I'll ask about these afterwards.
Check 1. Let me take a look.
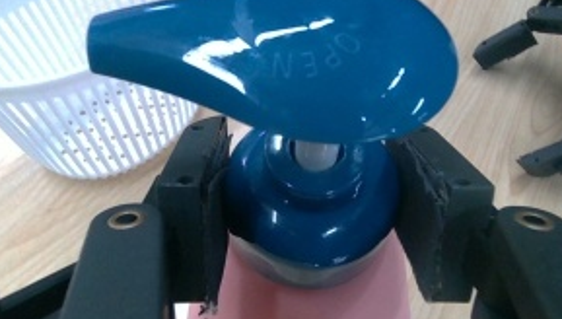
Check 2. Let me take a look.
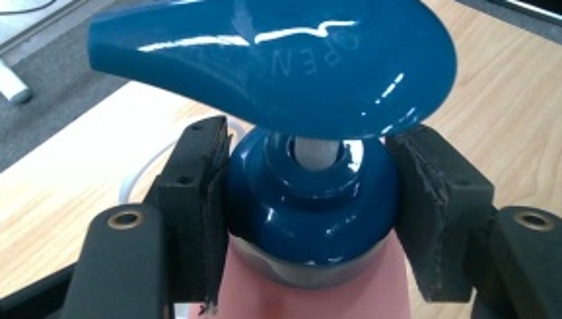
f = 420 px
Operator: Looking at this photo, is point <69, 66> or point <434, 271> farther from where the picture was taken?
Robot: point <69, 66>
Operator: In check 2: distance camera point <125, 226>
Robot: 7.1 cm
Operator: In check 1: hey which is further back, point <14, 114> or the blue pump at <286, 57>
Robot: point <14, 114>
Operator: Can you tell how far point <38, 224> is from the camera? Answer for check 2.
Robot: 36.3 cm
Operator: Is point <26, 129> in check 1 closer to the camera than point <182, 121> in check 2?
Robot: yes
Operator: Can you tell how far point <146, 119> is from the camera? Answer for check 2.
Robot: 42.1 cm
